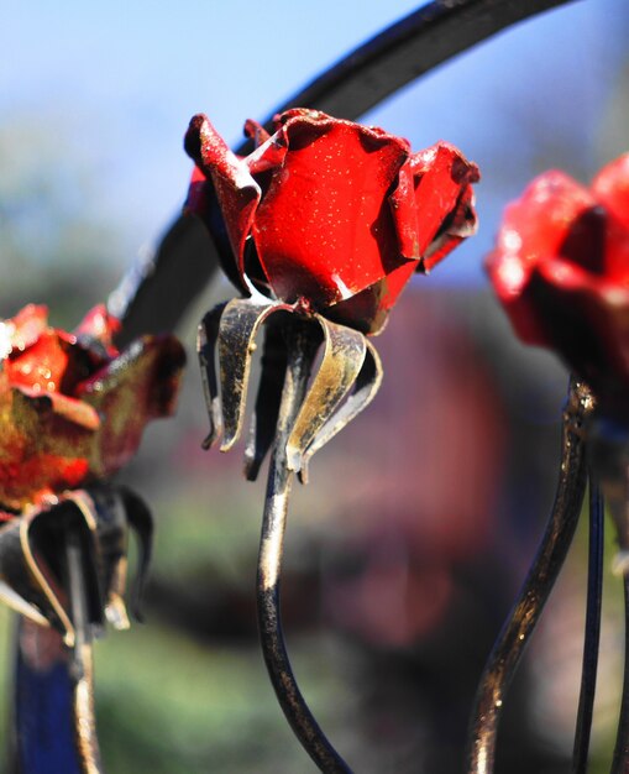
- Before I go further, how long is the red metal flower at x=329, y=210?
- ~69 mm
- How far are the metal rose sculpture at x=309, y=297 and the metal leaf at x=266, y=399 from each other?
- ~37 mm
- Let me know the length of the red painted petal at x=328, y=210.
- ~44 mm
